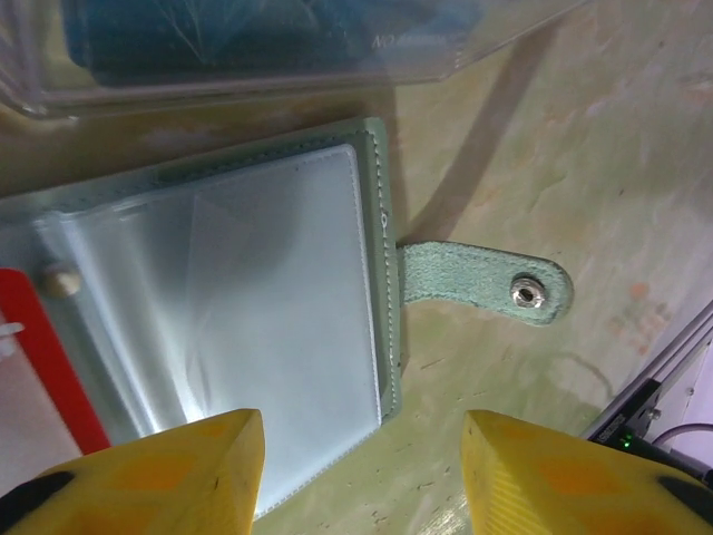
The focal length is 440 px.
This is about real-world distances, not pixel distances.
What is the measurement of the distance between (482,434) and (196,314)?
62mm

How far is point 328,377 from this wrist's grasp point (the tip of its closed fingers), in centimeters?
3.1

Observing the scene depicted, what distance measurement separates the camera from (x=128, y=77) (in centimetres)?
7.7

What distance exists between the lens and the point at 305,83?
10.0 cm

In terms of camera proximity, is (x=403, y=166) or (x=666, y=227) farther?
(x=666, y=227)

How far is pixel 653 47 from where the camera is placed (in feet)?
0.670

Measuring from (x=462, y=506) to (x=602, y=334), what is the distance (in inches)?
5.80

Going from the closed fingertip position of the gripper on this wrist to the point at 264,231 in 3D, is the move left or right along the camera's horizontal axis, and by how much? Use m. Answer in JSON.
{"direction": "left", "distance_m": 0.022}

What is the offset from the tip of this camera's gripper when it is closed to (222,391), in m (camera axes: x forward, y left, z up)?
(0.008, 0.033, 0.000)

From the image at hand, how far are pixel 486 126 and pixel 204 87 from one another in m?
0.095

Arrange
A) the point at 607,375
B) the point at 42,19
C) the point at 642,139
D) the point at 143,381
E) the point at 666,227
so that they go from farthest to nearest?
the point at 607,375, the point at 666,227, the point at 642,139, the point at 143,381, the point at 42,19

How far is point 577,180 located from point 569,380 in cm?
14.4

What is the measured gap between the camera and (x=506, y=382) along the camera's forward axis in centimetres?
22.1

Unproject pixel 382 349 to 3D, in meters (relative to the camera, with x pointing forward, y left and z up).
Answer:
(0.137, -0.008, -0.026)

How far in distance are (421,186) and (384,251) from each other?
0.026 metres

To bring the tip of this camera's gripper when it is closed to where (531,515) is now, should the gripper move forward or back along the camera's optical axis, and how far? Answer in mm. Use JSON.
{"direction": "back", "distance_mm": 36}

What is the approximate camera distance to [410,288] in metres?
0.143

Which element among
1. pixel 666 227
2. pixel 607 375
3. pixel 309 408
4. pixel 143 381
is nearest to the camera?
pixel 143 381

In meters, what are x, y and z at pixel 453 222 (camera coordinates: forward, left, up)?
(0.151, -0.034, 0.015)

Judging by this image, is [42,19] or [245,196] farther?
[245,196]

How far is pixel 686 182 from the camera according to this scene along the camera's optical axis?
301 millimetres

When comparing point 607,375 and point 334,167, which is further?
point 607,375

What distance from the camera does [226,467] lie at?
0.073m

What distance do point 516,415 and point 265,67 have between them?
22.4 centimetres

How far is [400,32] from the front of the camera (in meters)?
0.111

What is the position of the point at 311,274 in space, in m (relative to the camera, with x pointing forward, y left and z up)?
(0.109, 0.011, -0.002)

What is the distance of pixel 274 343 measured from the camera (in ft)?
0.357
